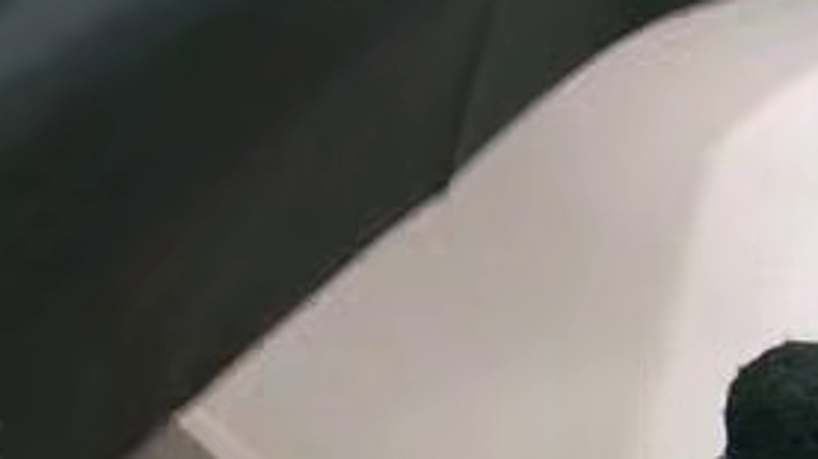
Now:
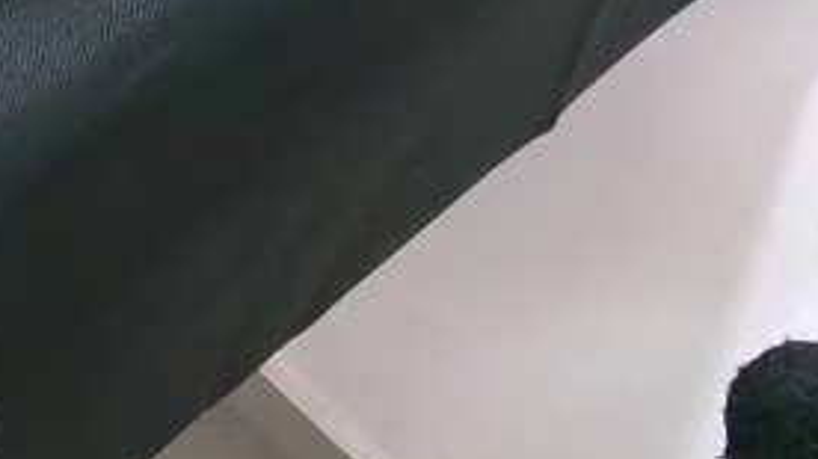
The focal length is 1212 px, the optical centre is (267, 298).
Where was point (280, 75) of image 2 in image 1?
[125, 144]
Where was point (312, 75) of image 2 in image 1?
[162, 143]
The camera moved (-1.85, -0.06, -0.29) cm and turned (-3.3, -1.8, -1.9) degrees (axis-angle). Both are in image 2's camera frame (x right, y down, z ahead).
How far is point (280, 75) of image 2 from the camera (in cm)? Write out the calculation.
In image 1: (125, 144)
Lens distortion: small
With the camera's turn undone = (125, 144) rotated by (3.3, 1.8, 1.9) degrees = (169, 69)
Shift in x = 169 - 280 = -111 px
Pixels from centre = 169 - 267 = -98 px
Depth = (focal length * move right - pixels from centre * move ahead) / shift = (1212 * (-1.85) - (-98) * (-0.29)) / (-111) = (-2242.2 - 28.42) / (-111) = -2270.62 / (-111) = 20.5 cm
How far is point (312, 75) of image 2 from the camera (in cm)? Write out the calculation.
In image 1: (162, 143)
Lens distortion: small
With the camera's turn undone = (162, 143) rotated by (3.3, 1.8, 1.9) degrees = (206, 69)
Shift in x = 206 - 312 = -106 px
Pixels from centre = 206 - 267 = -61 px
Depth = (focal length * move right - pixels from centre * move ahead) / shift = (1212 * (-1.85) - (-61) * (-0.29)) / (-106) = (-2242.2 - 17.69) / (-106) = -2259.89 / (-106) = 21.3 cm
